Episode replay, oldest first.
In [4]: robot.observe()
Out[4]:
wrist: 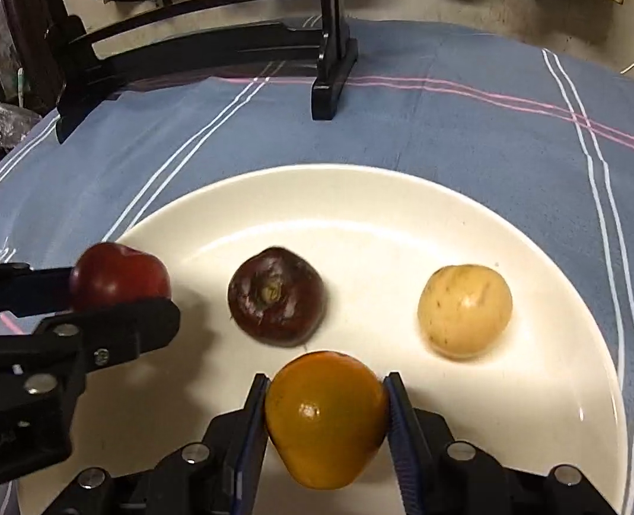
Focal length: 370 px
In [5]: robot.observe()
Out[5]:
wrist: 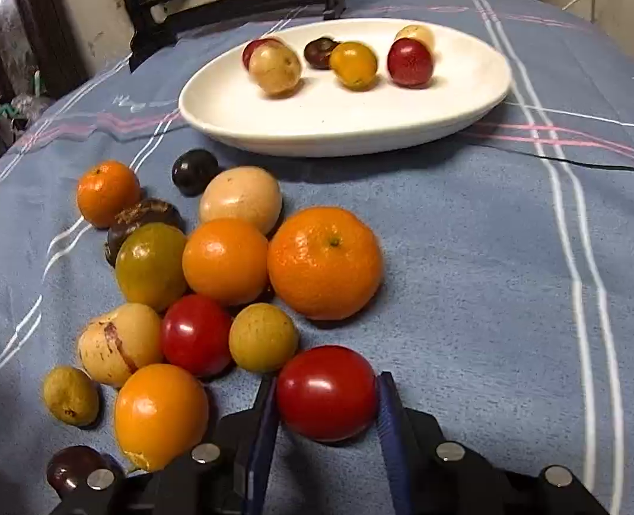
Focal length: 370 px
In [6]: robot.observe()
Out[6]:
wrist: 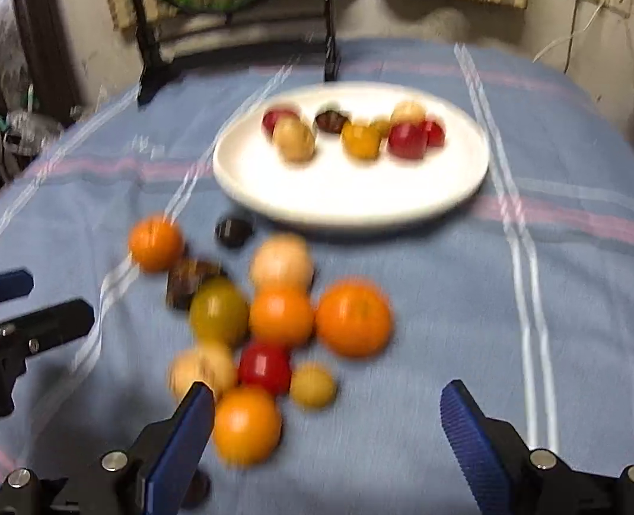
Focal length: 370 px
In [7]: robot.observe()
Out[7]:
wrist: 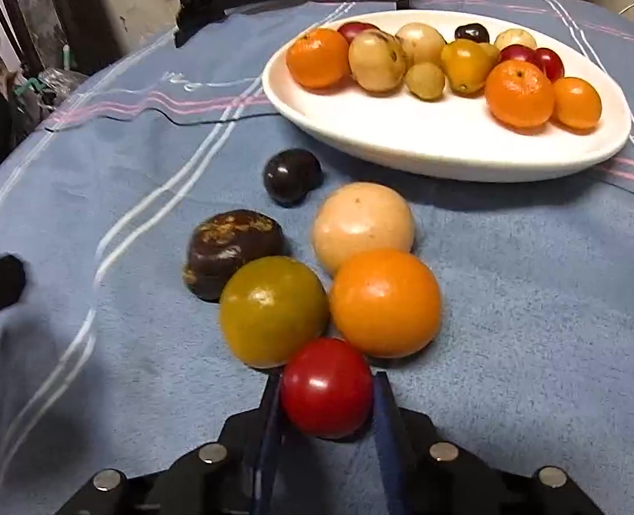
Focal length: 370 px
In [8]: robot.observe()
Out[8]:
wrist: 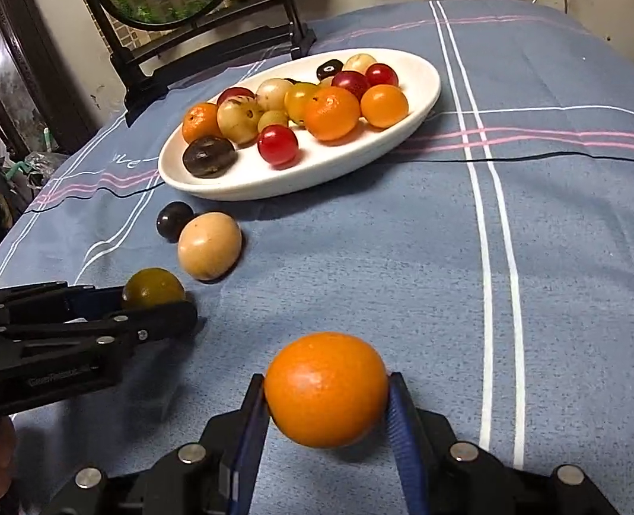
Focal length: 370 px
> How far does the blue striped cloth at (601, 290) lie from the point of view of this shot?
It's 13.2 centimetres away.
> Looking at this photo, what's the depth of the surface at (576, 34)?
I'd say 32.8 centimetres.
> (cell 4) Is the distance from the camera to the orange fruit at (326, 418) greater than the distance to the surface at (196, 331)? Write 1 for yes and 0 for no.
0
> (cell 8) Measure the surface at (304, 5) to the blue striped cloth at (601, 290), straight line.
Just about 124.2 centimetres.
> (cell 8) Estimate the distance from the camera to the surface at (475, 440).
It's roughly 11.4 centimetres from the lens.
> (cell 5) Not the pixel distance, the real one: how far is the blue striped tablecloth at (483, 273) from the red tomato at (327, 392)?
approx 8.9 centimetres
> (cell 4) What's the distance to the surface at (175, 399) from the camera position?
It's roughly 14.8 centimetres from the lens.
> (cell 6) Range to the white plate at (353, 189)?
31.9 centimetres, roughly.
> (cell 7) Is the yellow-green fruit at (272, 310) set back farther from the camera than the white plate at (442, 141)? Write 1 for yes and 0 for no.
0
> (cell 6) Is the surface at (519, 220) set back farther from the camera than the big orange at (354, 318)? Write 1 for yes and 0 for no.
1
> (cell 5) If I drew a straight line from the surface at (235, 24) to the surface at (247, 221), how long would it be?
55.0 centimetres or so.
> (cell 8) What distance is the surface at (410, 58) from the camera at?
Estimated at 30.4 centimetres.
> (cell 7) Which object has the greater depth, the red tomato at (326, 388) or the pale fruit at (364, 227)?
The pale fruit is further away.
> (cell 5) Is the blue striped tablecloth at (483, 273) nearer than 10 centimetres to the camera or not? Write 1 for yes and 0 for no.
0
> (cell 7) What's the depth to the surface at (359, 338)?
The surface at (359, 338) sits about 11.3 centimetres away.
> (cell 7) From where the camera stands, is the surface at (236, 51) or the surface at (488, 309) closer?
Should be the surface at (488, 309).
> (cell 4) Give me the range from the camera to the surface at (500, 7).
Its depth is about 65.4 centimetres.
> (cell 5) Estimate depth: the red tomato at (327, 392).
That's 10.3 centimetres.
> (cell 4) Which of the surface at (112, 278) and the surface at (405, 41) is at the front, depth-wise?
I'd say the surface at (112, 278).
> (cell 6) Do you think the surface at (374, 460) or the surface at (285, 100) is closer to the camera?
The surface at (374, 460) is closest.
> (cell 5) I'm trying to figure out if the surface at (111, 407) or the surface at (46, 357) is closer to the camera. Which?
The surface at (111, 407) is closer.
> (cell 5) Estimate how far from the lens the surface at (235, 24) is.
53.7 centimetres, roughly.
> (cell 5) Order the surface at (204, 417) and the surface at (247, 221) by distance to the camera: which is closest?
The surface at (204, 417), I think.
